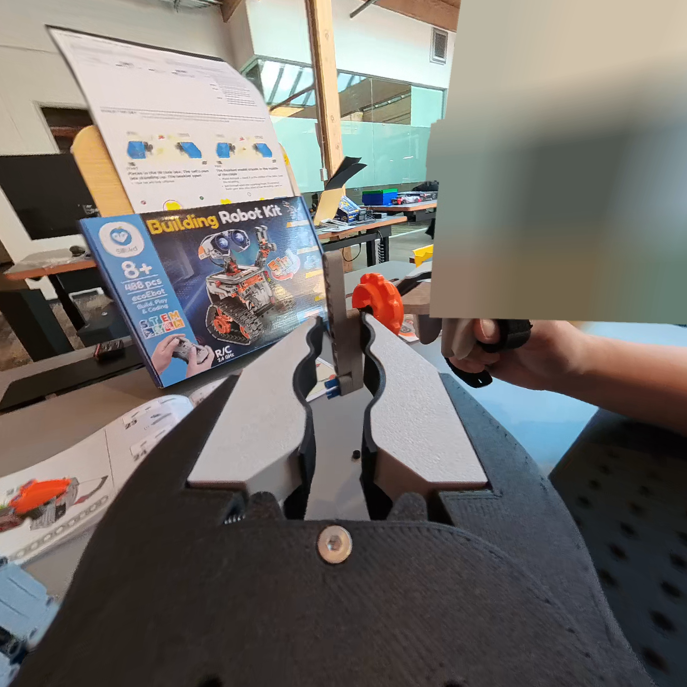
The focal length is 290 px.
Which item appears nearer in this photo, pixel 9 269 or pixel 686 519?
pixel 686 519

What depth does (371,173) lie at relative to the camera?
4.99 meters

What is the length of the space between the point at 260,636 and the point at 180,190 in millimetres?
578

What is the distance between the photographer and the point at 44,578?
20.9 centimetres

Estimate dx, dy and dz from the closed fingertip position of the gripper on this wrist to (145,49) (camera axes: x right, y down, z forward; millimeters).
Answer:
(-335, -482, 335)

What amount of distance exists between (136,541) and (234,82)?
0.73 meters

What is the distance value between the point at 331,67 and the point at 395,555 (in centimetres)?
377.3

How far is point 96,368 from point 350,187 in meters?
5.08

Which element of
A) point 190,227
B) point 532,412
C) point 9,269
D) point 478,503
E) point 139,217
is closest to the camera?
point 478,503

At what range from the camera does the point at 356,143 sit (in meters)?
4.64

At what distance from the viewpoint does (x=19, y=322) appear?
1.29m

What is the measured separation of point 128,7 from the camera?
10.108 feet

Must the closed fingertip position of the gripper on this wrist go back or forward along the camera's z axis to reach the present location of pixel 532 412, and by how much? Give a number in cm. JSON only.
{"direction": "forward", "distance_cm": 16.5}

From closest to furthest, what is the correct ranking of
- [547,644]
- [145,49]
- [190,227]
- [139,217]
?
[547,644]
[139,217]
[190,227]
[145,49]

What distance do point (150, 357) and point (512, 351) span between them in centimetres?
41.1

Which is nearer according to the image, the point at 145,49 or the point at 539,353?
the point at 539,353

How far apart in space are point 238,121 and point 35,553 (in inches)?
25.13

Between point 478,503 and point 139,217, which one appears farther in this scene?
point 139,217

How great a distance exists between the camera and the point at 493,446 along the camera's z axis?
0.07m

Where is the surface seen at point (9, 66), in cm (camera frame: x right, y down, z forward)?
(-323.5, -268.1, 278.9)

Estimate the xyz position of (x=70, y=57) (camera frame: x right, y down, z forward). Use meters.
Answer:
(-0.393, -0.412, 0.415)

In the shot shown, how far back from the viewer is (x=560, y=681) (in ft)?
0.12

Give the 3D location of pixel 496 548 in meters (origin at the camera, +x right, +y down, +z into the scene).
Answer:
(0.028, 0.038, 0.053)

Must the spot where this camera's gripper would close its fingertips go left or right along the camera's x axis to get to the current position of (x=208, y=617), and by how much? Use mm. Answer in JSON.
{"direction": "left", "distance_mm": 19}

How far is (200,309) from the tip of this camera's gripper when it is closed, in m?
0.33

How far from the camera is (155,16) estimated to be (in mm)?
3215

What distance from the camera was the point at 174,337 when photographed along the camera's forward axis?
38.7 centimetres
